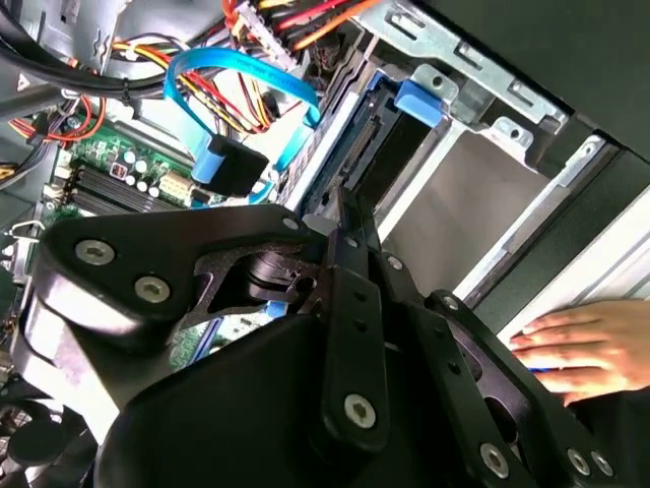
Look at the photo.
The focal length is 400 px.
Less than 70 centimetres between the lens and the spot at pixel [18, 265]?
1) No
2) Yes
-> 2
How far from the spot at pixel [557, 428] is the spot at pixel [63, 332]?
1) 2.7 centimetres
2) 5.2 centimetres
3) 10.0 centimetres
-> 3
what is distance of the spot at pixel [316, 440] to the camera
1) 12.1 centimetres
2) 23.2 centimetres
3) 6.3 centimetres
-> 3
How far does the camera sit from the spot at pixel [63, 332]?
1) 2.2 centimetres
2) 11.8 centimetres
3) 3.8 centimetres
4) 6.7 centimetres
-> 4
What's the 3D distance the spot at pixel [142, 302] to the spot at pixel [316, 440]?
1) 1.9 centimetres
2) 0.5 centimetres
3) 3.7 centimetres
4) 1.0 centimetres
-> 3
